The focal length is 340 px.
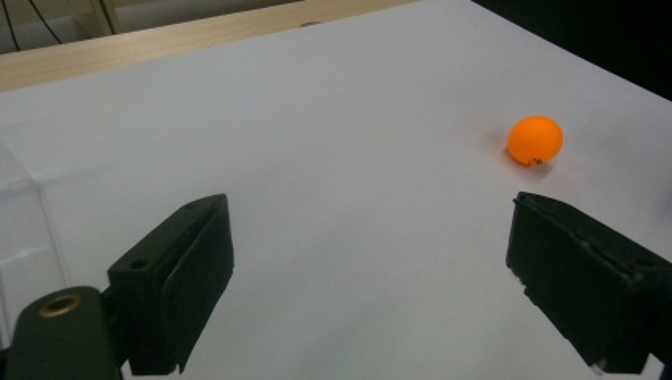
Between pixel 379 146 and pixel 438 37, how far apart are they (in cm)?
22.6

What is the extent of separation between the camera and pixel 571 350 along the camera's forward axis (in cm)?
19.3

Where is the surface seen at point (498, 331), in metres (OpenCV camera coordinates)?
(0.093, 0.081, 0.194)

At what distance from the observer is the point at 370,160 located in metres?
0.267

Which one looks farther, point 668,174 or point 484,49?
point 484,49

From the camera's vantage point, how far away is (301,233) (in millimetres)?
217

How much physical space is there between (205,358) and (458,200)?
7.58 inches

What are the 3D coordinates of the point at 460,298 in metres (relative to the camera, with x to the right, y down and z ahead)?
(0.075, 0.065, 0.204)

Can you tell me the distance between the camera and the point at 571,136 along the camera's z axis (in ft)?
1.063

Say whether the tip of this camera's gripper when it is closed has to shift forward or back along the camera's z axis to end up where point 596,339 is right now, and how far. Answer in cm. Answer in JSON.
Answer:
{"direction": "back", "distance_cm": 4.7}

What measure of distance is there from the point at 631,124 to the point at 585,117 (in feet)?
0.168

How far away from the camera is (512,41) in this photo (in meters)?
0.438

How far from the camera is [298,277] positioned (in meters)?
0.198

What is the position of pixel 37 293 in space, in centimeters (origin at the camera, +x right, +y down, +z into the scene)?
(-15.1, 5.3, 17.3)

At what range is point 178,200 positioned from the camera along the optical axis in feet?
0.722

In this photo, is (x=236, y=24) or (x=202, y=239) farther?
(x=236, y=24)

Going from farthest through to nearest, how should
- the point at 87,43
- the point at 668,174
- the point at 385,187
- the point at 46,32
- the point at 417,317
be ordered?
the point at 46,32 → the point at 87,43 → the point at 668,174 → the point at 385,187 → the point at 417,317

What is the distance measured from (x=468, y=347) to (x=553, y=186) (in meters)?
0.165

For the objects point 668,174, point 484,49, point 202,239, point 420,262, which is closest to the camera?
point 202,239

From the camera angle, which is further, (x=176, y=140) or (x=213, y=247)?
(x=176, y=140)

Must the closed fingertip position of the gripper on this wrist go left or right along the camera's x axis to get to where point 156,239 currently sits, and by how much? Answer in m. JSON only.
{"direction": "left", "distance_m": 0.048}

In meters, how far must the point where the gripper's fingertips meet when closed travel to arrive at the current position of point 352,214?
0.120

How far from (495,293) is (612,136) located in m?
0.243

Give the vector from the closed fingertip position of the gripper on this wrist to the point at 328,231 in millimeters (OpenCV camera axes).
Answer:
(-14, 21, 108)

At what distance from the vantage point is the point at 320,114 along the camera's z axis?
29.5cm

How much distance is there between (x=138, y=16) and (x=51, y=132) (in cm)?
130.4

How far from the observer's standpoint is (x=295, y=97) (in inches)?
12.04
